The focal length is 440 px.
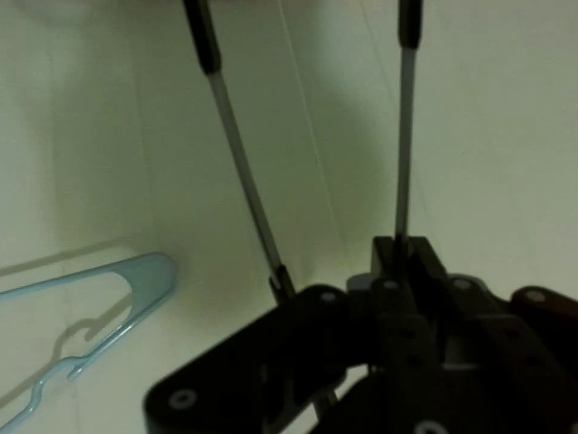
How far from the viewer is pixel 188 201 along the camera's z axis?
41.4 cm

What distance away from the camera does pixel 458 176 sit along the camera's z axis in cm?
41.6

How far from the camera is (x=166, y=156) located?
1.405 feet

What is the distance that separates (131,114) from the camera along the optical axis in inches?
17.45

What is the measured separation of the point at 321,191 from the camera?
1.360 feet

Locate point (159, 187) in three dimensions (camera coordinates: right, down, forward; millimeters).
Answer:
(-119, -28, 419)

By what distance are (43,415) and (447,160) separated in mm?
415

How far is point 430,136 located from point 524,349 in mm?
368

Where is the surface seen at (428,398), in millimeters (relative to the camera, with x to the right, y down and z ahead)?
(24, 31, 74)

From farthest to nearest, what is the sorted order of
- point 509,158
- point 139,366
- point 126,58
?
1. point 126,58
2. point 509,158
3. point 139,366

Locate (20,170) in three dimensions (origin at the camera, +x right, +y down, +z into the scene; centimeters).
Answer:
(-24.9, -4.4, 42.9)

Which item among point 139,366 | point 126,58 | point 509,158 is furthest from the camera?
point 126,58

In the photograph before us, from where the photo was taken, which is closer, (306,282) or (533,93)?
(306,282)

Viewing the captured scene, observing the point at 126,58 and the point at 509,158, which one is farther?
the point at 126,58

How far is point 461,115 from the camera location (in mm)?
435

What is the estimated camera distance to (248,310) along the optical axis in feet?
1.268

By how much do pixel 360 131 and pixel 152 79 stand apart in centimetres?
21.5

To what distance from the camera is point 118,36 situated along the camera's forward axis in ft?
1.546

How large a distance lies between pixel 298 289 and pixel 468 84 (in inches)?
10.71

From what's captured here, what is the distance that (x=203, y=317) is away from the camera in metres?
0.386

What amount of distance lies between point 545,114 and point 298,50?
26.0cm

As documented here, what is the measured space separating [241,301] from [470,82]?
318 mm

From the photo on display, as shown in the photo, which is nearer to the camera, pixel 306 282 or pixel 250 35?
pixel 306 282
